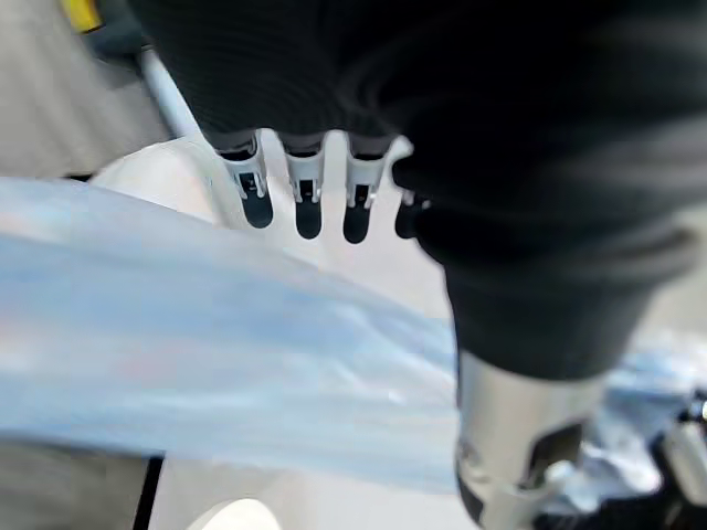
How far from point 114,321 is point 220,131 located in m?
0.151

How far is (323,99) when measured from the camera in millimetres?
72

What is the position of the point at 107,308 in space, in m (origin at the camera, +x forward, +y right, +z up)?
(0.193, -0.140, -0.013)

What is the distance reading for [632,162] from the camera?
0.047 m

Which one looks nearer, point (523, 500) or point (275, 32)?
point (275, 32)

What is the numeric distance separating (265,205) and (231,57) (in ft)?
0.360

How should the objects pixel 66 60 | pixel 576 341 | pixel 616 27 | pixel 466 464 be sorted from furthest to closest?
pixel 66 60, pixel 466 464, pixel 576 341, pixel 616 27

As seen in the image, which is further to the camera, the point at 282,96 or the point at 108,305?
the point at 108,305

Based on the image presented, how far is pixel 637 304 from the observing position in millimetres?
62

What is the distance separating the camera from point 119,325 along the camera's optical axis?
7.66 inches

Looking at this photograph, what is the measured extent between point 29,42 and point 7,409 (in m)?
1.156

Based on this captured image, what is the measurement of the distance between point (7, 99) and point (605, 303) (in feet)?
3.912

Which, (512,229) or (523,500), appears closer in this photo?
(512,229)

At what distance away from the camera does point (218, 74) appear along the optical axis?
6.9 centimetres

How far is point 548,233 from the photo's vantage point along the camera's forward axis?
53 millimetres

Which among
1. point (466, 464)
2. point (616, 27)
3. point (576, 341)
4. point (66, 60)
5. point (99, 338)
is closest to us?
point (616, 27)

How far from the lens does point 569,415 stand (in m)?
0.072

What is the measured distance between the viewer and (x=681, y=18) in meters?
0.038

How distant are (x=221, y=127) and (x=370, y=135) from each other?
4.1cm

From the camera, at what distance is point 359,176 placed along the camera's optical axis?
0.542 feet

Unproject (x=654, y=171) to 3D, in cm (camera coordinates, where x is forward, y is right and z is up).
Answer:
(4.9, 4.1, 1.6)

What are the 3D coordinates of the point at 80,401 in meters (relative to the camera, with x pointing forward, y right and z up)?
(0.187, -0.152, -0.063)

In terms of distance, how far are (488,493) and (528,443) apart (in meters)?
0.029
